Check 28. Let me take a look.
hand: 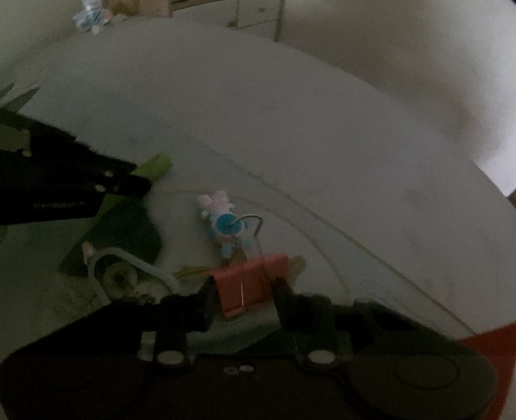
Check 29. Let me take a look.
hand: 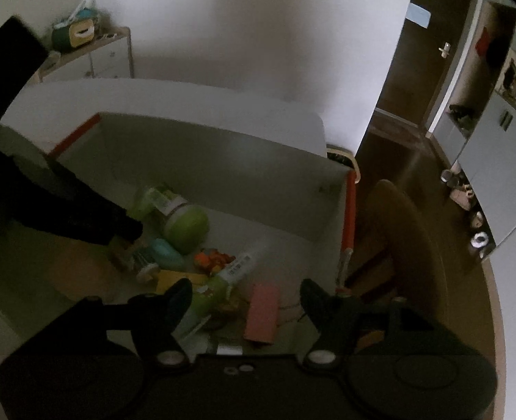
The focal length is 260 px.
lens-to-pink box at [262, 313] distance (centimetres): 18.7
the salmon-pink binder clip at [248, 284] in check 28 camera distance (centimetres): 15.6
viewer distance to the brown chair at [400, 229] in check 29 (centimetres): 31.0
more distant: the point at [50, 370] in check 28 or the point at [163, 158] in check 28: point at [163, 158] in check 28
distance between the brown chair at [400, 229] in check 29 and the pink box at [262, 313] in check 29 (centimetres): 23.3
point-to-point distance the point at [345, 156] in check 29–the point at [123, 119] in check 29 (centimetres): 118.2
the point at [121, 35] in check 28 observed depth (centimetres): 42.6
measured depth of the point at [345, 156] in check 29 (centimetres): 124.1
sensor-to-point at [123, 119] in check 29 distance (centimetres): 23.1
